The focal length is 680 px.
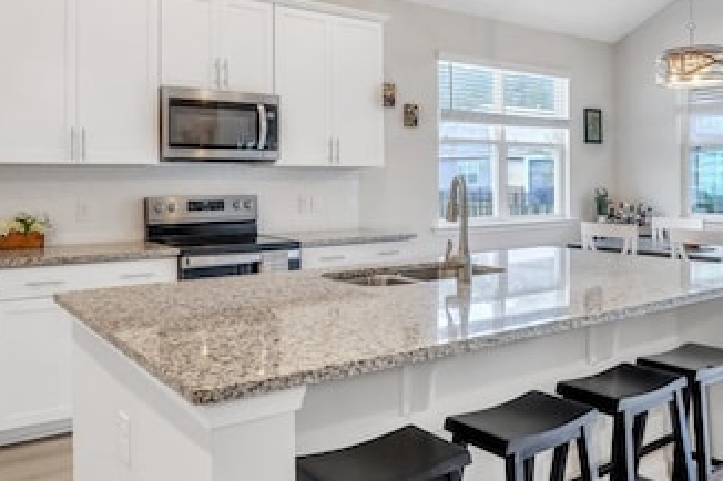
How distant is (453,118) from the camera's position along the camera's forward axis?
580 cm

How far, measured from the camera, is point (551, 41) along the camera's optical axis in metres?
6.53

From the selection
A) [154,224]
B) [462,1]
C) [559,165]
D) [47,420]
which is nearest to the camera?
[47,420]

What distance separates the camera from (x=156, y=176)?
419 cm

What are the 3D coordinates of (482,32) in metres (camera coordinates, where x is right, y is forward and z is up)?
(1.07, 5.92, 1.86)

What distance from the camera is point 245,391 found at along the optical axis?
1269 millimetres

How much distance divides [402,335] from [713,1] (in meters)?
6.13

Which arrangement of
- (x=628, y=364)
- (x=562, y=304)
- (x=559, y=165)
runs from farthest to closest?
(x=559, y=165) > (x=628, y=364) > (x=562, y=304)

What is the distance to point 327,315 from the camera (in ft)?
6.17

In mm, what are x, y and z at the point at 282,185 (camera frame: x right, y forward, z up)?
(-564, 4761, 403)

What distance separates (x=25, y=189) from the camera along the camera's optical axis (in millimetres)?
3767

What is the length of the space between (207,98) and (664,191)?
4889 mm

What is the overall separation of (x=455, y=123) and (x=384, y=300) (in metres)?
4.00

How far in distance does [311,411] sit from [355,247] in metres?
2.71

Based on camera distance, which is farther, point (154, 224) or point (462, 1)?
point (462, 1)

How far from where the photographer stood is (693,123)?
6.64 metres

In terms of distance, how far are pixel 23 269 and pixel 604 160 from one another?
5792 mm

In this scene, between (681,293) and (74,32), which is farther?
(74,32)

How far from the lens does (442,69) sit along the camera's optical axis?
5.69 meters

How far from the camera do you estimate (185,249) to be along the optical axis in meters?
3.70

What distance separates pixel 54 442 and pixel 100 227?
1.25m

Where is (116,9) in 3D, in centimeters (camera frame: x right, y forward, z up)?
(-138, 368, 130)

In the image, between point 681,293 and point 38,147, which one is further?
point 38,147
